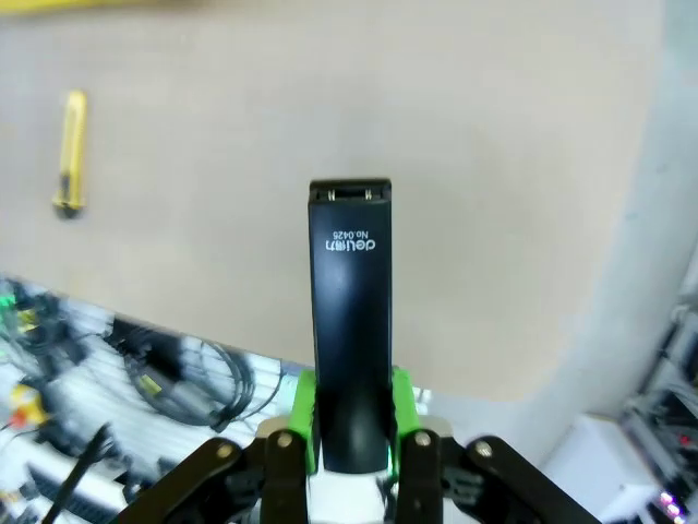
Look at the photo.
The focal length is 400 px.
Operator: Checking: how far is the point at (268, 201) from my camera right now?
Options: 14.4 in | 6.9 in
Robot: 14.4 in
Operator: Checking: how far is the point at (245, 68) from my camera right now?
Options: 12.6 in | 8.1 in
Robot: 12.6 in
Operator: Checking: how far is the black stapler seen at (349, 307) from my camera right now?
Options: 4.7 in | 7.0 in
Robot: 4.7 in
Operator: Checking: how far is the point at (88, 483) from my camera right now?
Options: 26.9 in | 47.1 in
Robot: 26.9 in
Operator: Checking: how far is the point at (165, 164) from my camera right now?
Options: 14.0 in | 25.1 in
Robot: 14.0 in
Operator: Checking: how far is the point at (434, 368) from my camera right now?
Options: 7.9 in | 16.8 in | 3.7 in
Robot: 16.8 in
